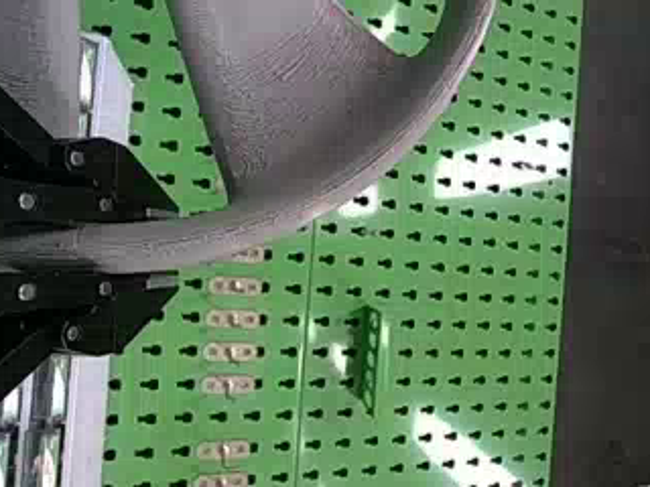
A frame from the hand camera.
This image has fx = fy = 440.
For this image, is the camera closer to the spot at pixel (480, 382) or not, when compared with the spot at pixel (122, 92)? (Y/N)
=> N
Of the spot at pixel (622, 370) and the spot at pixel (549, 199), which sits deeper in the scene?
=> the spot at pixel (622, 370)
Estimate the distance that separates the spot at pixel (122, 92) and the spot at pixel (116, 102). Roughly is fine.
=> around 31mm
